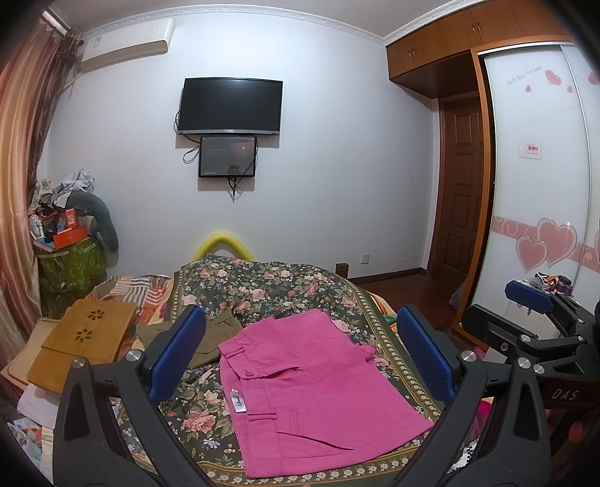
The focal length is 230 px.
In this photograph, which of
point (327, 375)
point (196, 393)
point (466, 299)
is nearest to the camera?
point (196, 393)

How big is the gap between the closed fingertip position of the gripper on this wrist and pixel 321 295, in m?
0.631

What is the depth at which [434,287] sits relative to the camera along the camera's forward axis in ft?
6.739

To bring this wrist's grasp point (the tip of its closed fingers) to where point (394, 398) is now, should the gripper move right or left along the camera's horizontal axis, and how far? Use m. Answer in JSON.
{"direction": "right", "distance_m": 0.183}

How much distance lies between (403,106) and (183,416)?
8.567ft

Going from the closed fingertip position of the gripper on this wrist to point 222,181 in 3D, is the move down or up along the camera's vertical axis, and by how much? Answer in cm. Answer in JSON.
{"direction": "up", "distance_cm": 45.6}

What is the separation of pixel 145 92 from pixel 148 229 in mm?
1060

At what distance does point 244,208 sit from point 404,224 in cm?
157.0

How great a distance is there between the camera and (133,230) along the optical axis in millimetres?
1388

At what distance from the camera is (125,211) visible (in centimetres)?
133.3

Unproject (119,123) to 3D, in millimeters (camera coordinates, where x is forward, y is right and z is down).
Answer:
(1144, -1351, -873)

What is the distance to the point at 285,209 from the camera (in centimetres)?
174.7

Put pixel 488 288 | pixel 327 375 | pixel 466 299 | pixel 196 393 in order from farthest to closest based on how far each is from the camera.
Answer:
pixel 466 299 → pixel 488 288 → pixel 327 375 → pixel 196 393

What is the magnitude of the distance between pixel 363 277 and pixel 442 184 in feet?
4.273

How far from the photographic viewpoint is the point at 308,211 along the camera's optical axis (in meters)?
1.810

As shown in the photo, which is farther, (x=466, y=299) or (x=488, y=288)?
(x=466, y=299)

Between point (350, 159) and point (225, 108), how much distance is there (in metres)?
1.074

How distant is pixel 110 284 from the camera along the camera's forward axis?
836mm

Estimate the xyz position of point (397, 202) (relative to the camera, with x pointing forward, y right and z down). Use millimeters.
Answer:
(2084, 936, -378)

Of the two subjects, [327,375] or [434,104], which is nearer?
[327,375]

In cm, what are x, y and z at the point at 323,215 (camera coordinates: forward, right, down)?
(186.3, 18.3, -20.9)

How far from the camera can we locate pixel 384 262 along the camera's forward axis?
2228 millimetres

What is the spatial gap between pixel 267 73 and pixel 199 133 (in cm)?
70.9

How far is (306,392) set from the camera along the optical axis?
1.223 feet

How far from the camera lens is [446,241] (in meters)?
2.057

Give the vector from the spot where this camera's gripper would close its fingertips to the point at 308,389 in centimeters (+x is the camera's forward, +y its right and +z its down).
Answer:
(25.3, 1.5, 25.6)

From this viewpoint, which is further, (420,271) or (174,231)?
(420,271)
